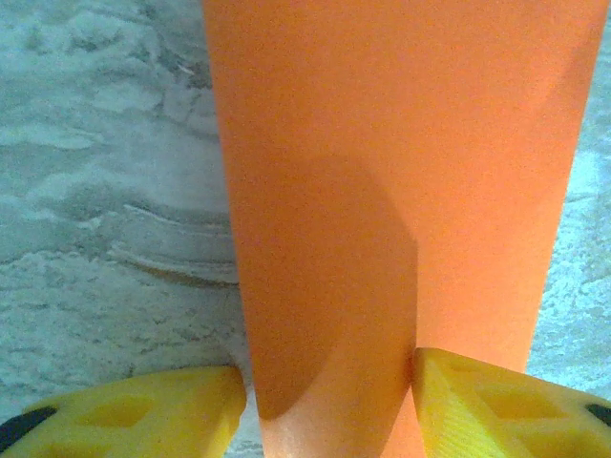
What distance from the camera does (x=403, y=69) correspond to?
7.0 centimetres

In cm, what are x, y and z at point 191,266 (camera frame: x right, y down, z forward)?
(-2.4, 0.7, 7.5)

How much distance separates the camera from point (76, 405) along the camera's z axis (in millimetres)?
65

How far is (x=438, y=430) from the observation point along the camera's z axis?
77mm

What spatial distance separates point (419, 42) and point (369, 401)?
8.3cm

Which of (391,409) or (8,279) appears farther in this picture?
(391,409)

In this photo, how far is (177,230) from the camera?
7.1cm

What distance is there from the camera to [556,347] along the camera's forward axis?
0.121 metres

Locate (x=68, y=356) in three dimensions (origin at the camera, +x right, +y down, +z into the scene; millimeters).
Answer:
(-49, 26, 75)

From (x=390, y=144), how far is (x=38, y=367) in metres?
0.083

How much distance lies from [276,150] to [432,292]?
52 millimetres

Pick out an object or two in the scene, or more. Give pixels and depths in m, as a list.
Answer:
- paper [383,172]: 0.076 m

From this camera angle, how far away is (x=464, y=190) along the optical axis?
0.084m

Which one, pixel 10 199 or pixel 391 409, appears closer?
pixel 10 199

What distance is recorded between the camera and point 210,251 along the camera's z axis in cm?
7.5

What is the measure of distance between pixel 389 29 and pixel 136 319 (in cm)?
7.4

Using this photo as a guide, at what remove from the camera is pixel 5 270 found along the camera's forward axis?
0.065m
